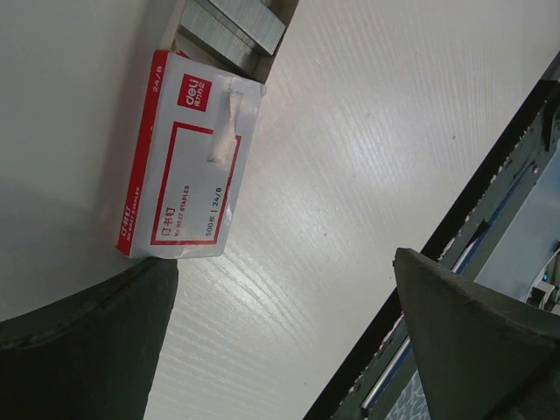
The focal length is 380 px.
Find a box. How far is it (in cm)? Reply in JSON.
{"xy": [202, 102], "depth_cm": 12.7}
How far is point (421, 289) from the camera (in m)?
0.119
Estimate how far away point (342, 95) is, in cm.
18.7
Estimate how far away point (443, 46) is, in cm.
23.3
